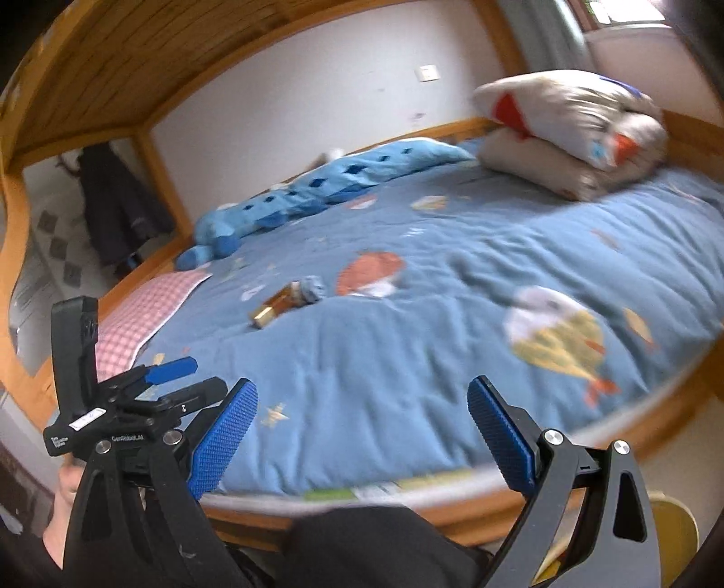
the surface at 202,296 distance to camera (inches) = 33
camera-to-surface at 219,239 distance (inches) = 45
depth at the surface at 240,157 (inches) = 49
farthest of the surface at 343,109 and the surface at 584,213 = surface at 343,109
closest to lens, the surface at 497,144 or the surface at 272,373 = surface at 272,373
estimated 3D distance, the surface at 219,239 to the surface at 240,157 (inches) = 19
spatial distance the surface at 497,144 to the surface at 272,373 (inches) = 34
